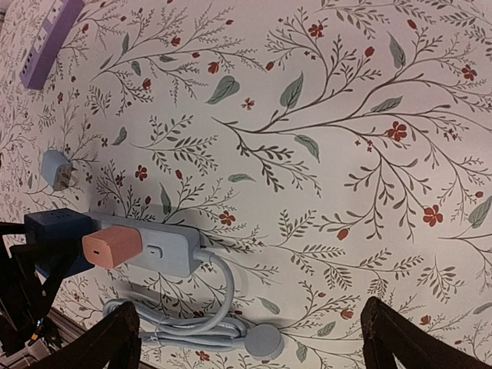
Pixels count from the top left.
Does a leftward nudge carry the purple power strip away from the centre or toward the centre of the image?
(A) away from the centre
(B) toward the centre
(A)
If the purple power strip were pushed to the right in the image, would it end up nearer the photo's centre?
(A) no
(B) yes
(B)
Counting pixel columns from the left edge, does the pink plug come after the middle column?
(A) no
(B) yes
(A)
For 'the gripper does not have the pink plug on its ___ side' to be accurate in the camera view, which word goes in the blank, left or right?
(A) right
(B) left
(A)
